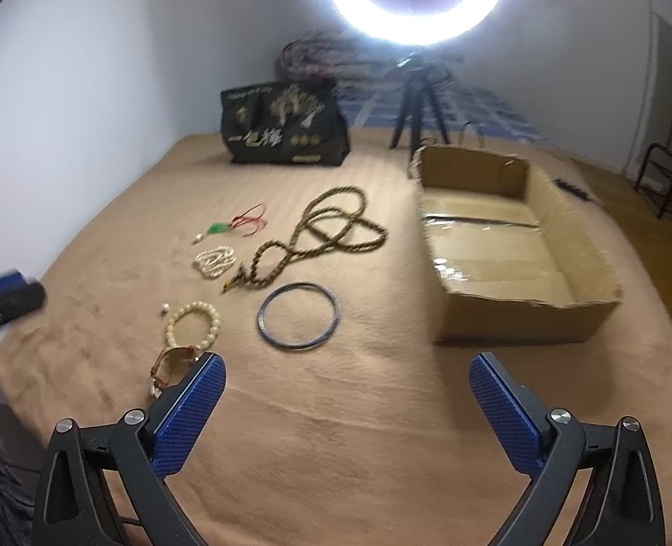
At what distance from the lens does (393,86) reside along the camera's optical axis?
997 millimetres

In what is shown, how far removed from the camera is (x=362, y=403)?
0.619 ft

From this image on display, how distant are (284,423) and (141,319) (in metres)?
0.194

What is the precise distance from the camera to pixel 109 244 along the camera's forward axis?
0.365m

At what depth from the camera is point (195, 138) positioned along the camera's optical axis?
64.9 cm

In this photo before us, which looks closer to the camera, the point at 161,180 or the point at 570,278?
the point at 570,278

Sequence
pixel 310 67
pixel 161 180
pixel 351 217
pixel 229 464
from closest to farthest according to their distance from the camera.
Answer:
pixel 229 464, pixel 351 217, pixel 161 180, pixel 310 67

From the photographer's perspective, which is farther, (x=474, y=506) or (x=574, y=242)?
(x=574, y=242)

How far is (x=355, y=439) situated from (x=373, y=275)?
5.92 inches

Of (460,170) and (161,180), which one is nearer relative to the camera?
(460,170)

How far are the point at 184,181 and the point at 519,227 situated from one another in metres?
0.554

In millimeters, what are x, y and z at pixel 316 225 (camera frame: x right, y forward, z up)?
(-23, 339, 55)

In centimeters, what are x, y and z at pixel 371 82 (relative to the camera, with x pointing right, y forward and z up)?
(13.7, 100.2, 77.4)

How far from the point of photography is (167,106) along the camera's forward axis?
0.578m

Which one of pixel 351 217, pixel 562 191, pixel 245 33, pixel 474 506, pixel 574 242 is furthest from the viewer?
pixel 245 33

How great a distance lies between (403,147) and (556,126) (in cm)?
150.7

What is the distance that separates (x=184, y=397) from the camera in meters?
0.077

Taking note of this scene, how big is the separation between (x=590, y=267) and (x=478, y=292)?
12.1 cm

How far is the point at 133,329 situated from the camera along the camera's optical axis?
0.249 meters

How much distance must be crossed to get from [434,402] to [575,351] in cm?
14.2

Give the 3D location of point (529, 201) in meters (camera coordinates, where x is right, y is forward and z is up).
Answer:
(0.260, 0.323, 0.096)

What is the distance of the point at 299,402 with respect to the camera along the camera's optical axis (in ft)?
0.633

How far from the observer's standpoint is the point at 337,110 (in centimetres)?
40.3
